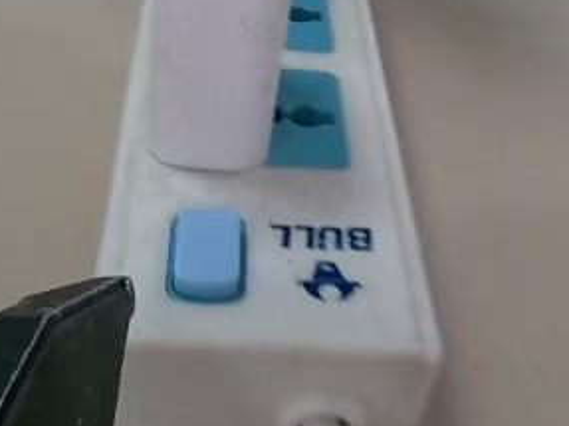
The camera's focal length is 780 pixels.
Q: the blue switch, width
Roughly is fine. Write numbers in words.
A: Thirteen millimetres.
Q: Tell me how far into the scene the charger sits, measured from the camera. Roughly is fine. Write numbers in words.
A: One hundred twenty-seven millimetres.
